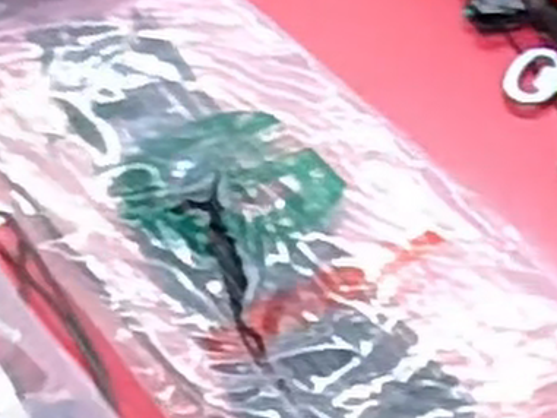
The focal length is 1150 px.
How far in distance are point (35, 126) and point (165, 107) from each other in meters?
0.058

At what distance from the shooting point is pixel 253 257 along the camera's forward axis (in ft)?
1.543

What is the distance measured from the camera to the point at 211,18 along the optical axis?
60.5 centimetres

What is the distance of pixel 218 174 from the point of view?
513 mm

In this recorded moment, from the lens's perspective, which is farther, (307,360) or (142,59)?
(142,59)

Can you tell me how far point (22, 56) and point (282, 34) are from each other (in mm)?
126

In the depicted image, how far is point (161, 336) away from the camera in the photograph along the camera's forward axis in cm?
44.3

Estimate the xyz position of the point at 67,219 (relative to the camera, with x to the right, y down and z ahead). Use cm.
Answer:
(-8.6, 0.5, 49.6)

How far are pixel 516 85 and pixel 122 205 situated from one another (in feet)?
0.656

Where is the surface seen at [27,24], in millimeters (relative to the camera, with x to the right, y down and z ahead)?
(-123, -92, 599)

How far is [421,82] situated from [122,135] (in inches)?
6.02

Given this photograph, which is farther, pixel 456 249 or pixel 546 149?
pixel 546 149

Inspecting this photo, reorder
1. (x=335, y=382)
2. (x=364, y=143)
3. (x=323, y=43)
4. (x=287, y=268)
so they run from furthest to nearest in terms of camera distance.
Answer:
(x=323, y=43)
(x=364, y=143)
(x=287, y=268)
(x=335, y=382)

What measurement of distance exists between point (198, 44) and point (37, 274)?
0.167m

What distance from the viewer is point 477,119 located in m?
0.560

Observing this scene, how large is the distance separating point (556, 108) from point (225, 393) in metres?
0.232

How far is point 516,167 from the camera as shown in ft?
1.747

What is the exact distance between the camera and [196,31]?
597 millimetres

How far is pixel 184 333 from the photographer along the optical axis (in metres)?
0.444

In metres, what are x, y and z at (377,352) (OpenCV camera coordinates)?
(0.038, 0.055, 0.437)

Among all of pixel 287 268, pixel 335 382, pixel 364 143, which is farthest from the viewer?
pixel 364 143

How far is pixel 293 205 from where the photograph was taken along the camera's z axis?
0.496 metres

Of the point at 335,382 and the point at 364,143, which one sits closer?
the point at 335,382
